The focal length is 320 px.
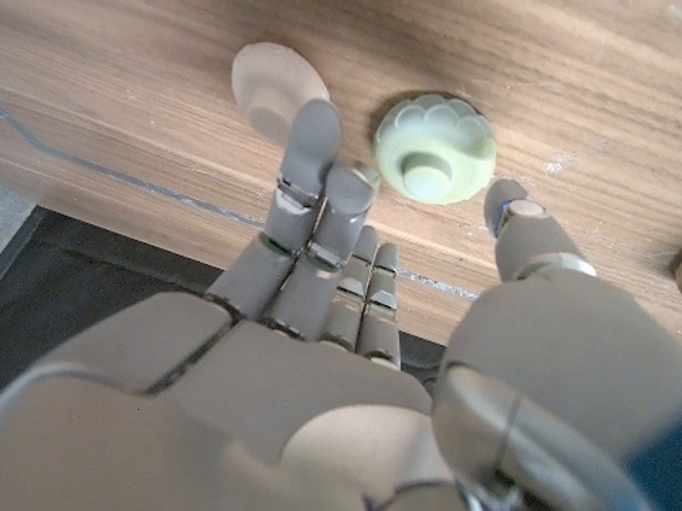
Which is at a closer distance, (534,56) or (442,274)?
(534,56)

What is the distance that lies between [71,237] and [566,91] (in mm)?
726

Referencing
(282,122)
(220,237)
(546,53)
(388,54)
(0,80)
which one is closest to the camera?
(546,53)

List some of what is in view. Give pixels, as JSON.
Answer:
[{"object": "green ring", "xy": [432, 149]}]

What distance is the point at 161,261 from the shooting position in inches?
22.46

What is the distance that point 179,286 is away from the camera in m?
0.561

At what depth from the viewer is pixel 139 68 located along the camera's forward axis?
202mm

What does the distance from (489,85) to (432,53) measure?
0.028m

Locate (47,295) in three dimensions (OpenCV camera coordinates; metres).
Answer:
(-0.482, 0.063, 0.557)

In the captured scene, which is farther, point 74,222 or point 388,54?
point 74,222

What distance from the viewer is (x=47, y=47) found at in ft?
0.700

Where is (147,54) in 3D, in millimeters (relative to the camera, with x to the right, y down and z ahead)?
(-108, -104, 190)

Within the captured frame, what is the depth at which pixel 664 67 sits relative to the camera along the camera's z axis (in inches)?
4.27

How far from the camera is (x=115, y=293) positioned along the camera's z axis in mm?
557

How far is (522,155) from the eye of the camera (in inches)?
6.29

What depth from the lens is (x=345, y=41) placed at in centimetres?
14.3

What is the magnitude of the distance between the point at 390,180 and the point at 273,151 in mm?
92

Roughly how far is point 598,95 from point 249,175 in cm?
22.8
